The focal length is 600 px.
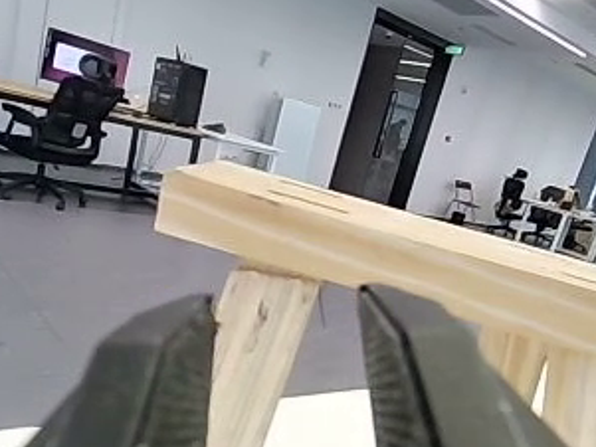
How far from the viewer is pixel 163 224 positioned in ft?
0.61

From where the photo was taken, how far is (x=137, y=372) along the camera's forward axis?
67 mm

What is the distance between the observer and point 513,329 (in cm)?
18.4

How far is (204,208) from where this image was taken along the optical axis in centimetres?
18.3

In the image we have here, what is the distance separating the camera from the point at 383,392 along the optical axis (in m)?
0.08

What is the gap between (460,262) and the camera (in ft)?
0.59

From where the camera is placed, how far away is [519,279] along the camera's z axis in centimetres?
18.2

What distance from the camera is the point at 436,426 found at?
63 millimetres
